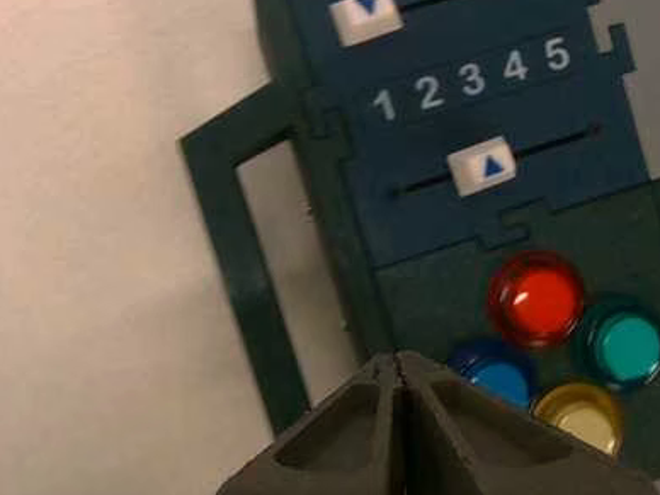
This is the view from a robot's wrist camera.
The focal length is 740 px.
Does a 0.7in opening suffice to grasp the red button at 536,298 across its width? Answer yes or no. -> No.
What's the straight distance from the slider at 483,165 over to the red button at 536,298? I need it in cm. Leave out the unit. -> 4.6
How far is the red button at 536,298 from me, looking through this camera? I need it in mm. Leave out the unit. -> 235
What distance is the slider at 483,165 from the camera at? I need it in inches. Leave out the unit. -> 8.9
